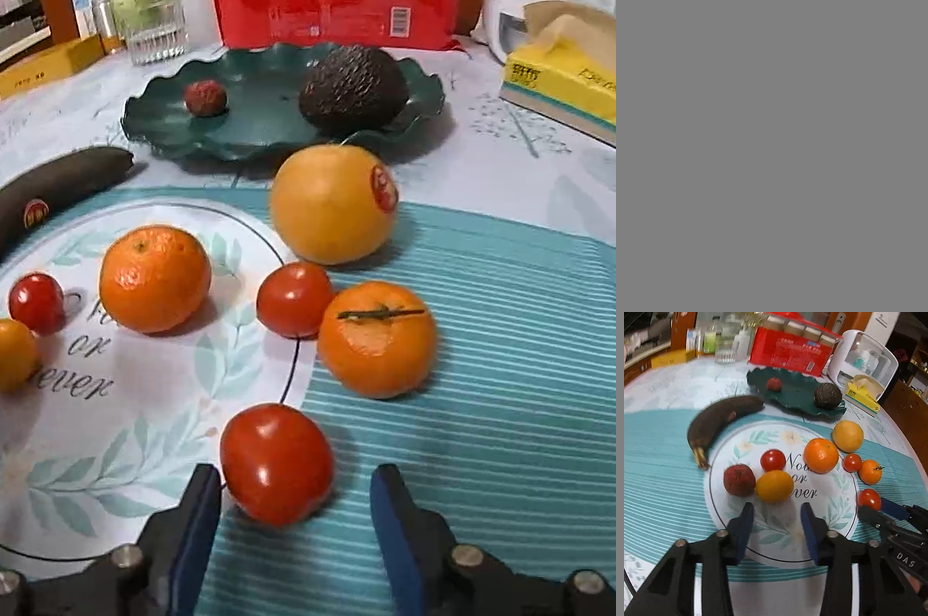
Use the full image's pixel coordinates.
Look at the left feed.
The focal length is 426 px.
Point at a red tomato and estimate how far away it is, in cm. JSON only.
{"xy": [276, 464], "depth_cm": 11.2}
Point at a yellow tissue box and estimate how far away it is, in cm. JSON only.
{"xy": [575, 84], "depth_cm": 24.1}
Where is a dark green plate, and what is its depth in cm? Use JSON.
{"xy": [252, 136], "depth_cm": 25.5}
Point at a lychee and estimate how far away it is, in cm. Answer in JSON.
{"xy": [205, 96], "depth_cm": 26.3}
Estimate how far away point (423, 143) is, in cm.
24.7
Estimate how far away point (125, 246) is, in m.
0.153
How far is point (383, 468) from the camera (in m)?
0.113
